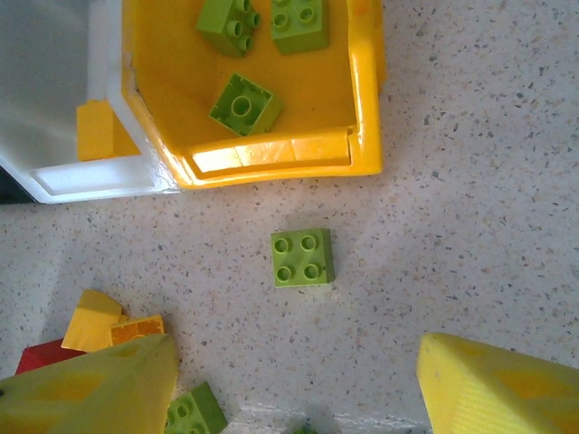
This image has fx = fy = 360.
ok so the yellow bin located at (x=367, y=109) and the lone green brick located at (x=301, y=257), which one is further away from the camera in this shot the lone green brick
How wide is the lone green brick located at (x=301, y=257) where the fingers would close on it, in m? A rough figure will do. 0.03 m
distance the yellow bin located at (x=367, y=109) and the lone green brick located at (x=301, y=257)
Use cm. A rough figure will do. 9 cm
